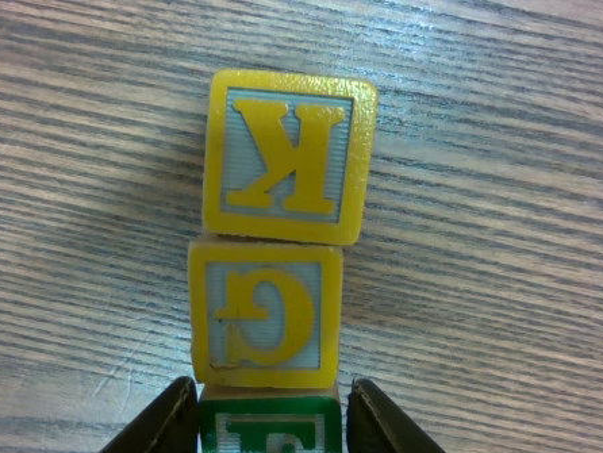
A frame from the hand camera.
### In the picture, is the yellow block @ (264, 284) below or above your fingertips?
above

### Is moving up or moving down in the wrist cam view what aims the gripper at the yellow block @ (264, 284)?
up

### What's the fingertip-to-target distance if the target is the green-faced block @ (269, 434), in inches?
0.3

